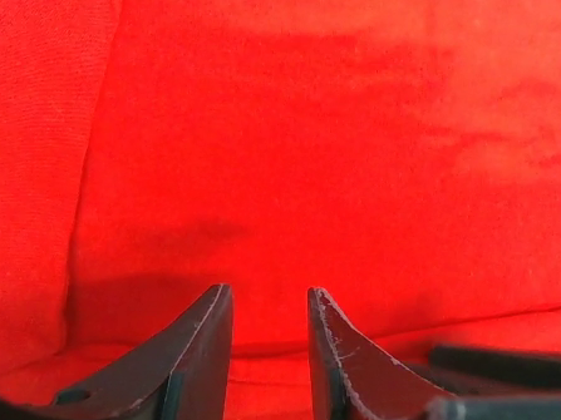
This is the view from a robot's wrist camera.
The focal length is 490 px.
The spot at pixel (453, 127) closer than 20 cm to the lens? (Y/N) N
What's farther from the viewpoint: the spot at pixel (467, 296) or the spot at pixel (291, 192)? The spot at pixel (467, 296)
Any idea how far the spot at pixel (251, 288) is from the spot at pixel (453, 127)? About 13.4 cm
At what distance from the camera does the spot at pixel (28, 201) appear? About 15.1 cm
